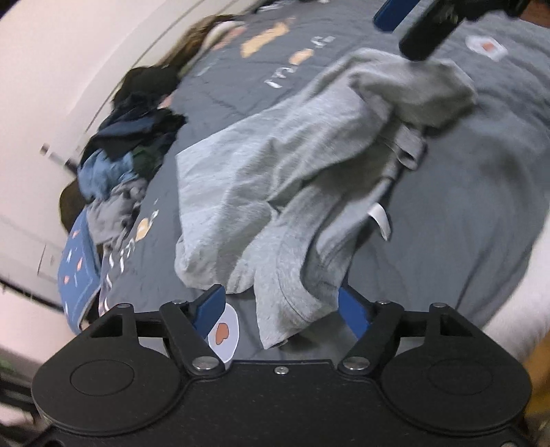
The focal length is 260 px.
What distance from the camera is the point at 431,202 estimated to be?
7.95 inches

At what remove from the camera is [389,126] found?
23.4 cm

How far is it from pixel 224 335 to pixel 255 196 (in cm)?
16.3

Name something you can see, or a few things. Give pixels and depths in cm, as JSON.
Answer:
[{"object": "grey bedspread", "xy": [474, 213], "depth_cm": 17.2}, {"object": "blue patterned pillow", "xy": [77, 275], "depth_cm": 81.3}, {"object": "light grey garment", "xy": [275, 165], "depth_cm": 23.7}]

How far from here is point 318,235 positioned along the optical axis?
0.226 metres

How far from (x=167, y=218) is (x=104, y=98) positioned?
1.490 meters

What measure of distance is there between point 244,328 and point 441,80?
0.333 m

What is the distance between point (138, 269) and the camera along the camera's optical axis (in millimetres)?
485

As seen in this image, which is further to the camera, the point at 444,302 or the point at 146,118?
the point at 146,118

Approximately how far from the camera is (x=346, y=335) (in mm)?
199

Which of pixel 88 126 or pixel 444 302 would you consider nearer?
pixel 444 302

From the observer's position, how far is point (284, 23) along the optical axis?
28.56 inches

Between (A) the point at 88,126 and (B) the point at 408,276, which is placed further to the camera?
(A) the point at 88,126

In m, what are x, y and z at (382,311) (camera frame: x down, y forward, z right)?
(0.032, 0.089, 0.039)

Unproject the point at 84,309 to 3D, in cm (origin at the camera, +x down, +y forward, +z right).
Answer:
(34.8, 79.9, -82.1)

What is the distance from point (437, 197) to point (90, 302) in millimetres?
1145

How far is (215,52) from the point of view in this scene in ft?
3.456

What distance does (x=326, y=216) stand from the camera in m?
0.230
